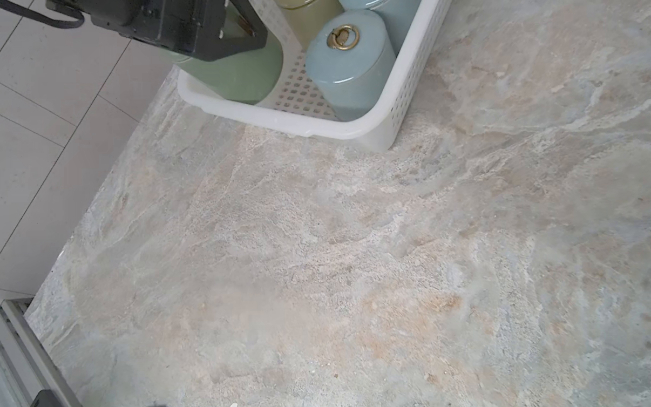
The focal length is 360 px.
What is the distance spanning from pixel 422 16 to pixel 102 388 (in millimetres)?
541

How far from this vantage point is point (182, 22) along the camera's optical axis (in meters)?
0.293

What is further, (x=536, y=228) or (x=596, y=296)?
(x=536, y=228)

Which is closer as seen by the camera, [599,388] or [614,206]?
[599,388]

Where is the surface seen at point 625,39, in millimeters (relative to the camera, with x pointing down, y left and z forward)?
(-138, -273, 321)

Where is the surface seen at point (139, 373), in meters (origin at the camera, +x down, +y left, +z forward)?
(0.194, 0.226, 0.451)

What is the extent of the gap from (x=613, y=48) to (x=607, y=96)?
4.7 cm

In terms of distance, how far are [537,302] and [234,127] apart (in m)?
0.425

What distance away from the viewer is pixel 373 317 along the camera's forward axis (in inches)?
13.41

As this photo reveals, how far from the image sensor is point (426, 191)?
0.358 metres

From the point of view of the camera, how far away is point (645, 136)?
0.287m

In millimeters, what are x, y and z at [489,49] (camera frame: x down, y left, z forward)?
(-150, -174, 380)

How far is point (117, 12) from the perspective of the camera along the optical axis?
0.273m

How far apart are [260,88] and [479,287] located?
27.8cm

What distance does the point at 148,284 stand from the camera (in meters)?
0.498

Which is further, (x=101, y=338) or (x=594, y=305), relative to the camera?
(x=101, y=338)

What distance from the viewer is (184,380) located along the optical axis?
0.417 m

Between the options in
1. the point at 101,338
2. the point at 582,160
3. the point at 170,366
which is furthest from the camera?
the point at 101,338

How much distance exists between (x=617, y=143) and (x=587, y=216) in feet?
0.214

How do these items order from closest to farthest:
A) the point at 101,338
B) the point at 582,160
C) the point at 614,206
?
the point at 614,206 → the point at 582,160 → the point at 101,338

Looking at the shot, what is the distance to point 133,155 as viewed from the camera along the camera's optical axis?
61.9cm

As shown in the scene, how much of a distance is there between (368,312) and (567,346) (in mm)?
163

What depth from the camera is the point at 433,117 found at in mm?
383
